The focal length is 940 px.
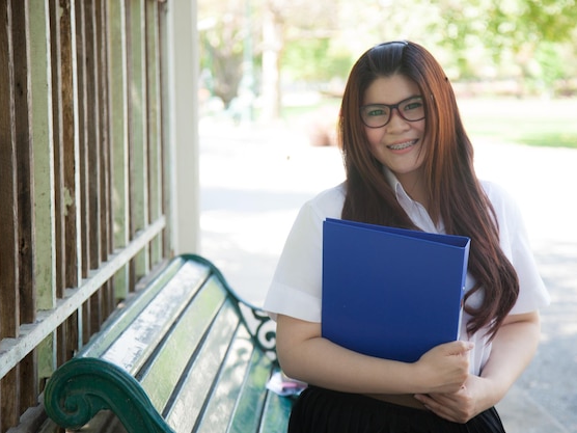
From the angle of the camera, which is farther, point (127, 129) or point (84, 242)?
point (127, 129)

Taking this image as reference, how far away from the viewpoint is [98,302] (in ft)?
12.7

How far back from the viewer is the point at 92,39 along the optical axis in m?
3.76

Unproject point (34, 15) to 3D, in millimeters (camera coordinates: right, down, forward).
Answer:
(-810, -643, 3018)

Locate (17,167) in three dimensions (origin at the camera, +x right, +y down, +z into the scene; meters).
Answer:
(-0.82, -0.15, 2.84)

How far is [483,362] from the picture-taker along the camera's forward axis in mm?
2750

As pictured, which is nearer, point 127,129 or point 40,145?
point 40,145

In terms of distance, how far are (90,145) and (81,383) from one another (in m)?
1.50

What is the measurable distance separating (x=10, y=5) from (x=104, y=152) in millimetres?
1228

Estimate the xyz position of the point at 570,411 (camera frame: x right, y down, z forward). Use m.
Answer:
(1.70, 1.18, 5.65)

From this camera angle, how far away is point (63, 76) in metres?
3.39

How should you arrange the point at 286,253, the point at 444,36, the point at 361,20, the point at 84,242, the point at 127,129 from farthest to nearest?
the point at 361,20, the point at 444,36, the point at 127,129, the point at 84,242, the point at 286,253

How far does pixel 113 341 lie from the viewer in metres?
3.04

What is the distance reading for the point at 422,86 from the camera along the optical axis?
8.54 feet

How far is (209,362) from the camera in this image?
3737 millimetres

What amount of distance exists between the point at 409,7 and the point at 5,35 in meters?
28.0

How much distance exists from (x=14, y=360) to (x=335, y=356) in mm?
886

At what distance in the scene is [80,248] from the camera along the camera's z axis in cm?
344

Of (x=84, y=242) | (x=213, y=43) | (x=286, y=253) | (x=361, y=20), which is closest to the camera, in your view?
(x=286, y=253)

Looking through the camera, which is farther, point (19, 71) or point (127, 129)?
point (127, 129)

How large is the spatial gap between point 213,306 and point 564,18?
24.7 meters

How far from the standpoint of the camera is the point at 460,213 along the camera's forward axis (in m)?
2.67

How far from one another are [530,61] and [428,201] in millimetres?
58510
